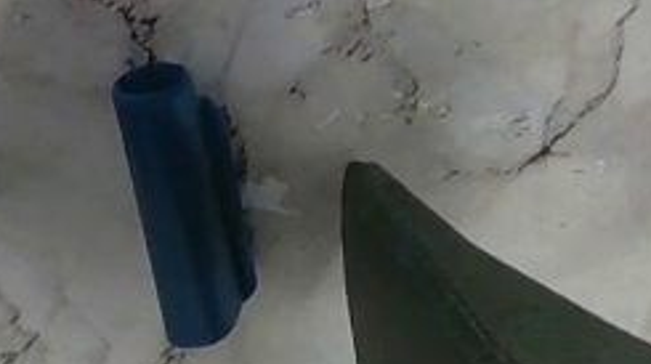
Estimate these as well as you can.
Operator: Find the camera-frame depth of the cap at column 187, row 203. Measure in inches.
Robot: approx. 5.7 inches
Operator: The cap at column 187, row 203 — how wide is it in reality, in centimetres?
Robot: approx. 1.6 centimetres
